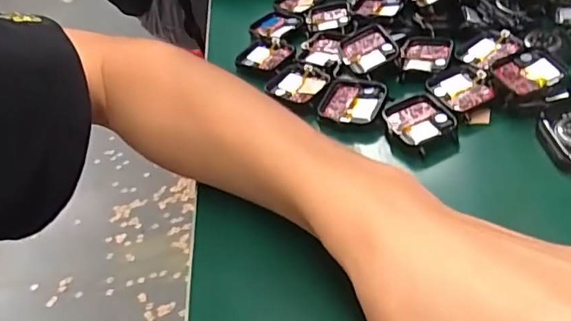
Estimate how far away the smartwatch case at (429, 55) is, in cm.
36.4
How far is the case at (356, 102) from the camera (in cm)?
33.7
